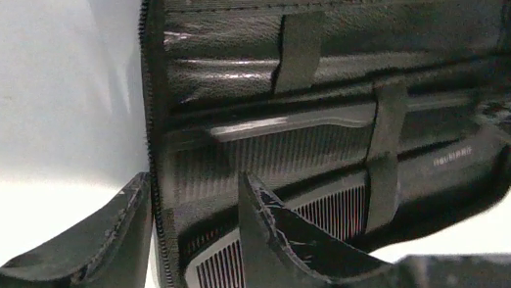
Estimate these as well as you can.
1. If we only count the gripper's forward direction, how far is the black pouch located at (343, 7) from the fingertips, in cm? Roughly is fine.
5
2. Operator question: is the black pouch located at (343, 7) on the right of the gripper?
Yes
